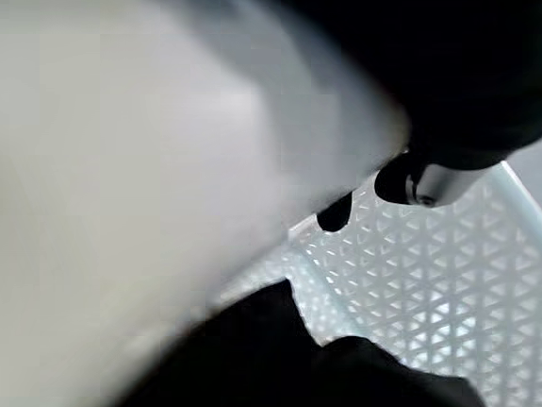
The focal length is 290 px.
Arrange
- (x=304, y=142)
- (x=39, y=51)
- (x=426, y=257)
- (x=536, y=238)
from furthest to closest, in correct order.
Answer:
(x=426, y=257)
(x=536, y=238)
(x=304, y=142)
(x=39, y=51)

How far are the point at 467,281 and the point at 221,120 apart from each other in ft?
0.52

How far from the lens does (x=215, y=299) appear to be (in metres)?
0.06

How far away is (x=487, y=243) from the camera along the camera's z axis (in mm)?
141

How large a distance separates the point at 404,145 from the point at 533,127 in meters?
0.03

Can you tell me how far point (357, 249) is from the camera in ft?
0.66

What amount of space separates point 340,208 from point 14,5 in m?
0.09

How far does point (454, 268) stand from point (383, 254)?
0.04 m

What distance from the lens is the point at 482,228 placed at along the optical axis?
14.1cm

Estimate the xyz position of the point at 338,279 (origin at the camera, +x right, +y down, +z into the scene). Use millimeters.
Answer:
(53, 59, 222)

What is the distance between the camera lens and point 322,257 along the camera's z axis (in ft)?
0.74

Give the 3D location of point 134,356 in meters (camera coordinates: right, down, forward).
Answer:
(-0.026, 0.029, 0.057)

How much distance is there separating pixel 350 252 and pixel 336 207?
113 mm

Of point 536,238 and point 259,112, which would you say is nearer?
point 259,112

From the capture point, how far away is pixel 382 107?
0.253ft

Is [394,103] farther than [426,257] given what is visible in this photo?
No

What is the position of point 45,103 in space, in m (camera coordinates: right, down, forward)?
(-0.035, -0.016, 0.049)

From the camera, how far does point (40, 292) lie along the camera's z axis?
0.05 meters

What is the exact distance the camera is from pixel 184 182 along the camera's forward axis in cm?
6.3

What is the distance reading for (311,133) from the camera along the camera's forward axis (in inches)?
2.86

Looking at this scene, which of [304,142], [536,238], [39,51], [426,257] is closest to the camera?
[39,51]

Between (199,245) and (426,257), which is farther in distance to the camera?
(426,257)

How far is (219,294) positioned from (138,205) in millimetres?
25
